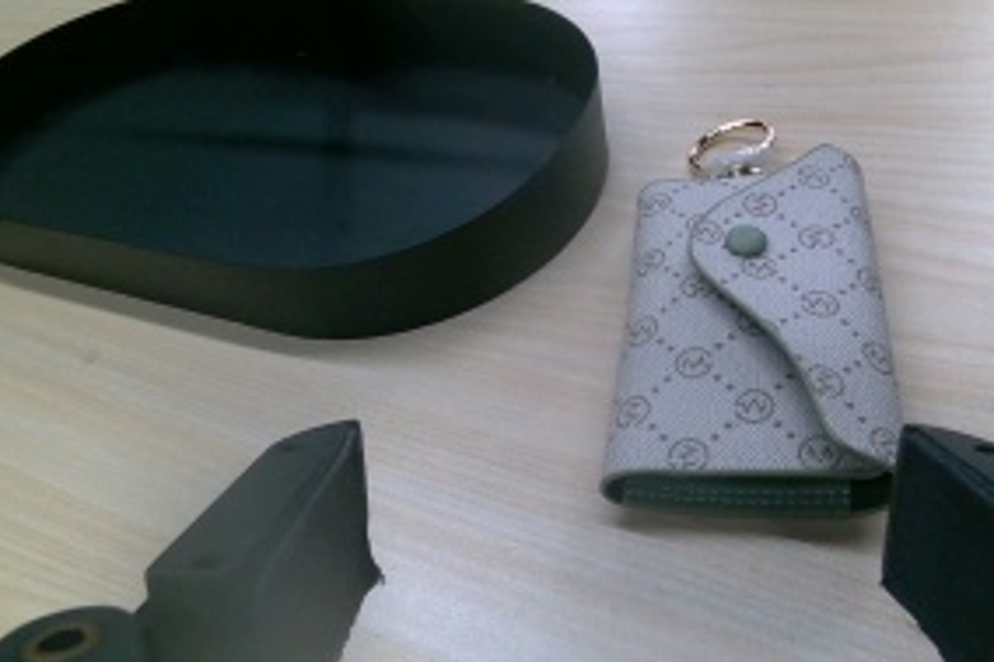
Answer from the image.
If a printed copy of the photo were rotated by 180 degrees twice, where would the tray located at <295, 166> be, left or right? left
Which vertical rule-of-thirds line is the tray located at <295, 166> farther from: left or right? right
